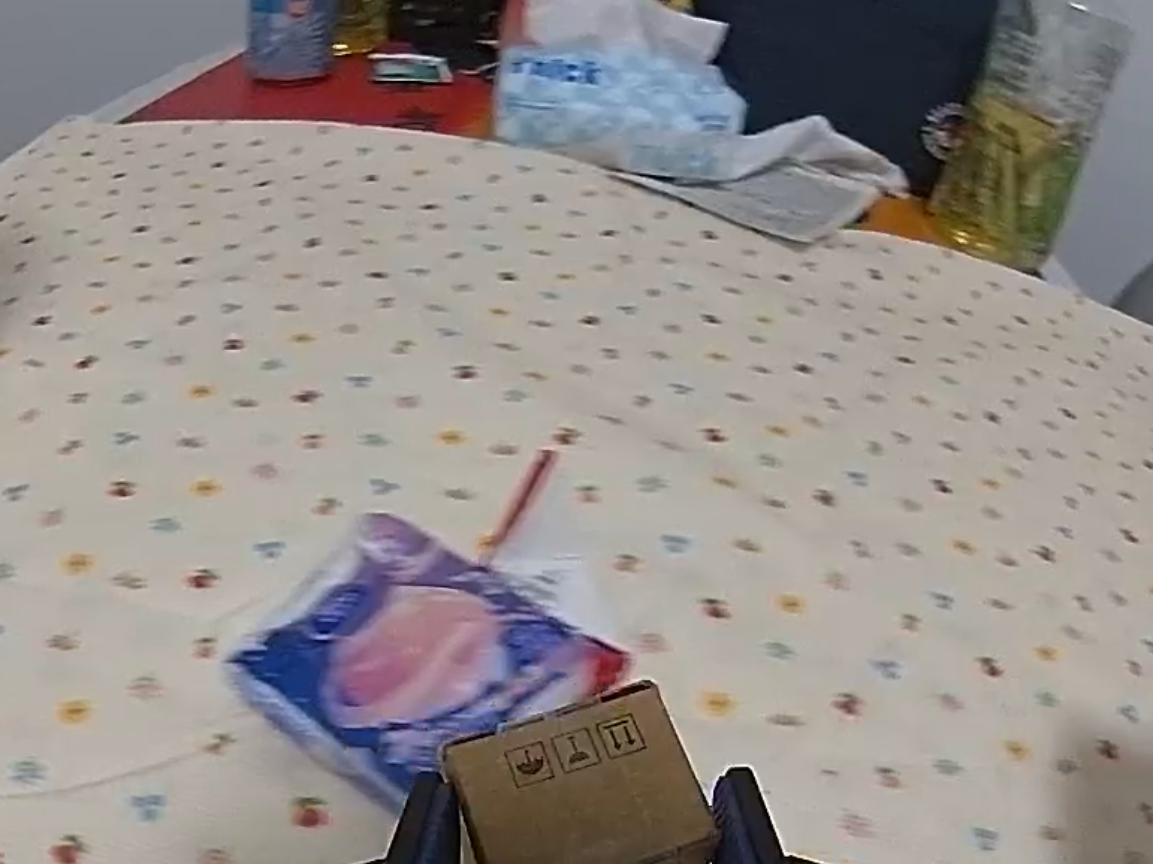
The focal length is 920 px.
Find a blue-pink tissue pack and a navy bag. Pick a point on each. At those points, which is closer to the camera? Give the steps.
Blue-pink tissue pack: at (409, 650), depth ~ 19.7 cm
Navy bag: at (865, 23), depth ~ 50.3 cm
Depths: 19.7 < 50.3
Closer to the camera: blue-pink tissue pack
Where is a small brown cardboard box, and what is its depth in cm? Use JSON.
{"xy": [582, 806], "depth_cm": 11.7}
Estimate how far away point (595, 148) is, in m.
0.469
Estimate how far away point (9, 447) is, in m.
0.257
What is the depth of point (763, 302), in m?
0.400
